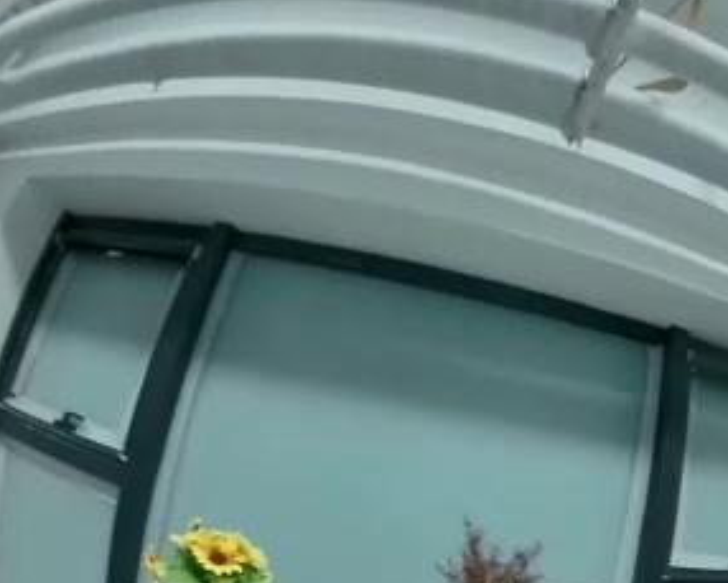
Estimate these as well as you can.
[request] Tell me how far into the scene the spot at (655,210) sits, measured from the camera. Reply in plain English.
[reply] The depth of the spot at (655,210) is 95.6 cm.
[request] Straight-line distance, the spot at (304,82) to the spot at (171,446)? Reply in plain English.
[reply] The distance of the spot at (304,82) from the spot at (171,446) is about 115.1 cm.
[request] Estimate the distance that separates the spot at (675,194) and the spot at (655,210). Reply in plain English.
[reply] The straight-line distance between the spot at (675,194) and the spot at (655,210) is 8.1 cm.
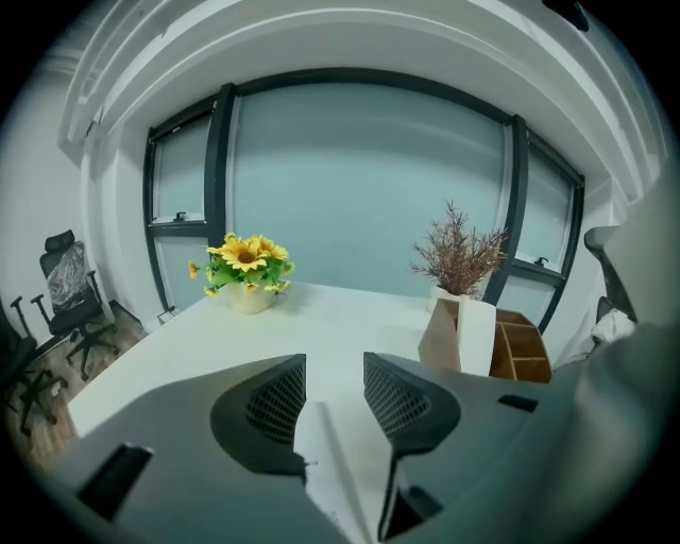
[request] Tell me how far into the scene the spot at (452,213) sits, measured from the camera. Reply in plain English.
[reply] The depth of the spot at (452,213) is 31.2 cm.
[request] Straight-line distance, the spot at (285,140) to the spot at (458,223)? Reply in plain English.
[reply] The distance of the spot at (285,140) from the spot at (458,223) is about 85.0 cm.
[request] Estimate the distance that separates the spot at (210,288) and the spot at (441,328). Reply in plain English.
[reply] The straight-line distance between the spot at (210,288) and the spot at (441,328) is 43.6 cm.
